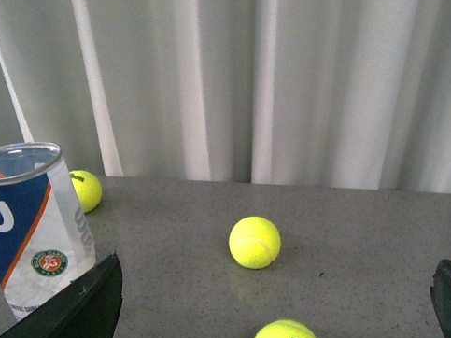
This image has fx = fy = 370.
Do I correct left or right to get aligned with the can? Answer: Left.
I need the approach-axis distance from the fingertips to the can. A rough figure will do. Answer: 166mm.
